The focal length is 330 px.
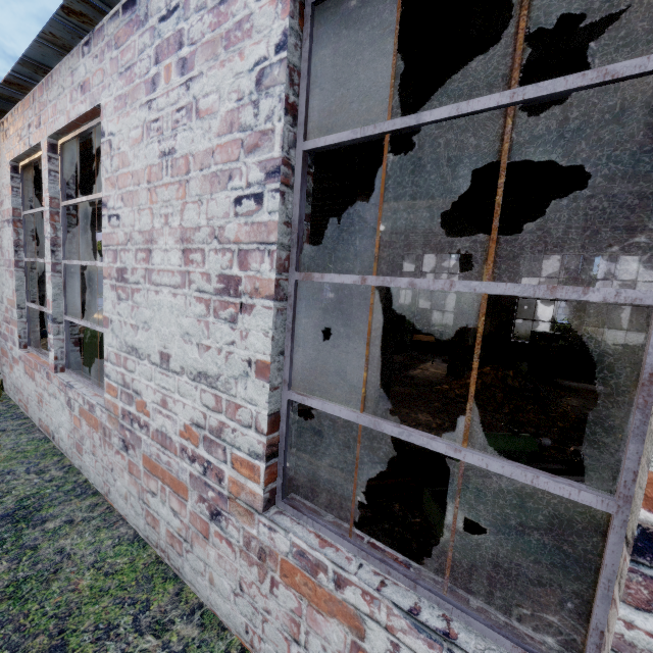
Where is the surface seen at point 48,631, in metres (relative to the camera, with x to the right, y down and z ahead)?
(-2.04, 2.23, 2.39)

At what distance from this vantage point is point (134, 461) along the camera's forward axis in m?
3.30

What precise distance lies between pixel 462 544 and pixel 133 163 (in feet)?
13.5

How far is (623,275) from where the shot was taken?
1756 centimetres

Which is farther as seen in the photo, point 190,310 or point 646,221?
point 646,221

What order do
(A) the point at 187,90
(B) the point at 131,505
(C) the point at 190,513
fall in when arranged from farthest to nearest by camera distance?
(B) the point at 131,505, (C) the point at 190,513, (A) the point at 187,90

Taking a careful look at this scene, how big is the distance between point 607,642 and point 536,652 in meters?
0.35

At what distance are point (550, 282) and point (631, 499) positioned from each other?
22.3m

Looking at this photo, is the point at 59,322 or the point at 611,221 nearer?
the point at 59,322

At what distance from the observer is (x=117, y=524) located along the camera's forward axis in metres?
3.43

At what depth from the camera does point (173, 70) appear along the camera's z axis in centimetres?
248

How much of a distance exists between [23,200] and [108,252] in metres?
3.92

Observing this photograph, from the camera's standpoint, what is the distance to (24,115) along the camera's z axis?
474 centimetres

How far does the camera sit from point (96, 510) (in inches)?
142

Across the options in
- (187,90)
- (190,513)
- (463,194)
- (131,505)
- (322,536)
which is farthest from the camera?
(463,194)

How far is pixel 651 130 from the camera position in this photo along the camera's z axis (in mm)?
3740

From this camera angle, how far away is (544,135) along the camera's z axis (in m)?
3.92

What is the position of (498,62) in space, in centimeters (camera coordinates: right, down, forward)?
(147, -226, 280)

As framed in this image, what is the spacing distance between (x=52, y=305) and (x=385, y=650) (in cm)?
537

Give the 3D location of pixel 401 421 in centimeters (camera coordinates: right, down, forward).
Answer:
(147, 187, 640)

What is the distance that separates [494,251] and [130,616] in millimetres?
12549

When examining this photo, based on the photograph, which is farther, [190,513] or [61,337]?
[61,337]

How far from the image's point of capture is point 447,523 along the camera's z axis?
2469 mm
